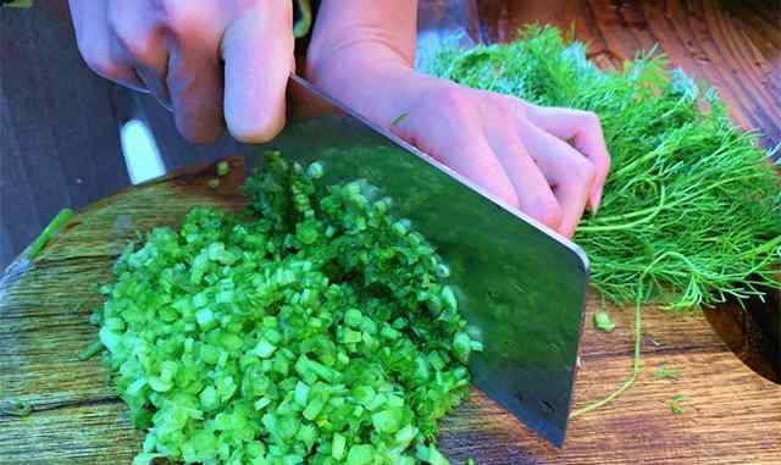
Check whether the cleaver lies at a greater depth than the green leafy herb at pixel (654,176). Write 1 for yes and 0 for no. 0
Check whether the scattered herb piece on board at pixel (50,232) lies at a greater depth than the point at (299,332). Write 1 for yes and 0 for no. 1
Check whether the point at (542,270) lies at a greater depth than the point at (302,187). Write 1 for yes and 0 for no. 0
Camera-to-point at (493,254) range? 46.1 cm.
